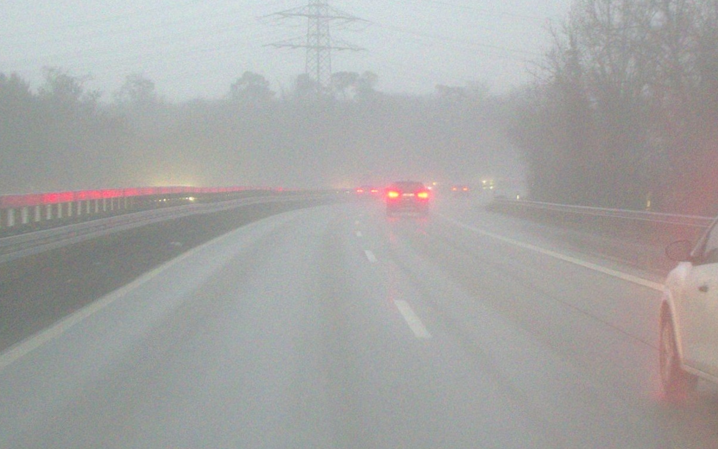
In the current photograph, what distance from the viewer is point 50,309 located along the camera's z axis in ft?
71.9

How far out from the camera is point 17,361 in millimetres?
16264

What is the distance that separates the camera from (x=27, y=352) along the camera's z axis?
17.2 metres

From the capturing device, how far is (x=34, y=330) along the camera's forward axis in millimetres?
19023

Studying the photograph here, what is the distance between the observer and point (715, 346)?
40.8 feet

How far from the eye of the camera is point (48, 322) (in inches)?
786
